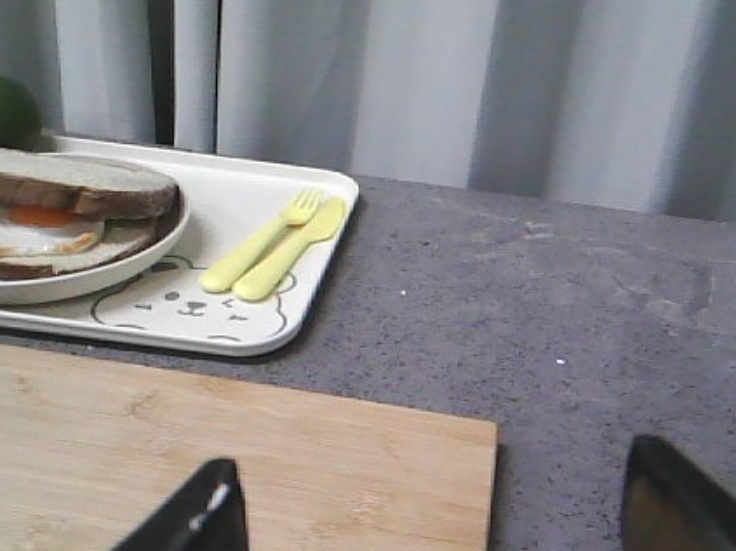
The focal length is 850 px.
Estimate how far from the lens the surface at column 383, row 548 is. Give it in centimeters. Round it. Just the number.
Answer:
35
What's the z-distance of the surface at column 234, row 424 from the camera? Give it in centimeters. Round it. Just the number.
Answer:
42
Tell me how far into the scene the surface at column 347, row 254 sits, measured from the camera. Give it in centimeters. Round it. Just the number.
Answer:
61
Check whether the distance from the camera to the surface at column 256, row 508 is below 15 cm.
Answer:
No
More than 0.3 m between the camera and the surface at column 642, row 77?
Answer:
Yes
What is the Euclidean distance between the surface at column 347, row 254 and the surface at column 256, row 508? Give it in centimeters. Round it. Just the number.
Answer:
27
